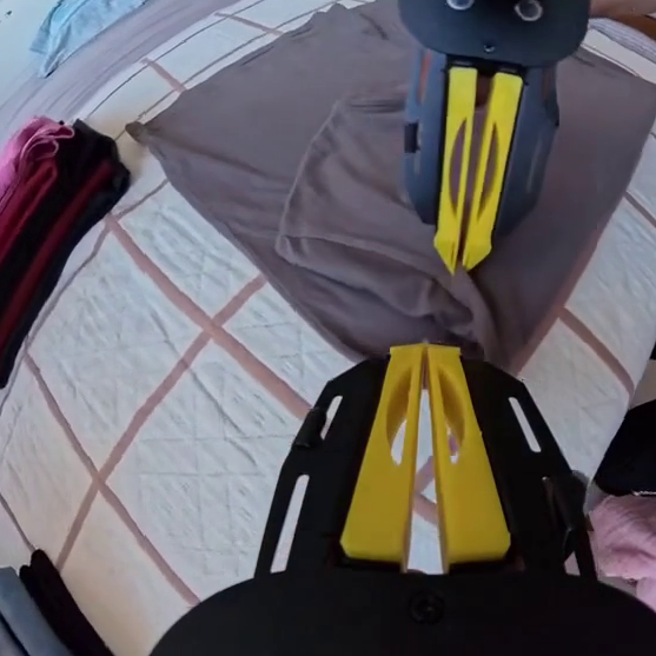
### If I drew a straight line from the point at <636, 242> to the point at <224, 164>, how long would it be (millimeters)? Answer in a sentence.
In the real scene, the point at <636, 242> and the point at <224, 164> are separated by 441 mm, point to point.

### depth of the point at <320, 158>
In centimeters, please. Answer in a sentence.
The estimated depth of the point at <320, 158> from the camera is 29.6 cm.

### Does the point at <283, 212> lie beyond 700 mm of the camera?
no

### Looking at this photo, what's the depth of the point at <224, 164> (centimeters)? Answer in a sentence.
The estimated depth of the point at <224, 164> from the camera is 33.5 cm.

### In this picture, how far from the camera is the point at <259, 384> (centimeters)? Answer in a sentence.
Looking through the camera, the point at <259, 384> is about 25.0 cm away.

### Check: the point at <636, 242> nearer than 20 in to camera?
yes

